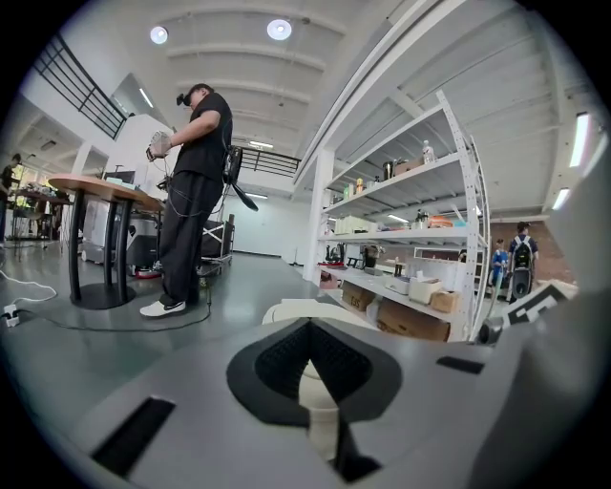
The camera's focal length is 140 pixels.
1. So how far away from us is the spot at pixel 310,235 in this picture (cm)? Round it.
about 220 cm
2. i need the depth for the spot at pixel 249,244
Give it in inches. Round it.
about 178 in
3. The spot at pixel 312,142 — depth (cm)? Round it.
about 236 cm
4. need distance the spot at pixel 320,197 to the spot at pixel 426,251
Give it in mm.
about 5183 mm
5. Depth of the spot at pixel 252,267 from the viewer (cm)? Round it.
about 254 cm
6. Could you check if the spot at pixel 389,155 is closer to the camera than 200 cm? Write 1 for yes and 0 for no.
1
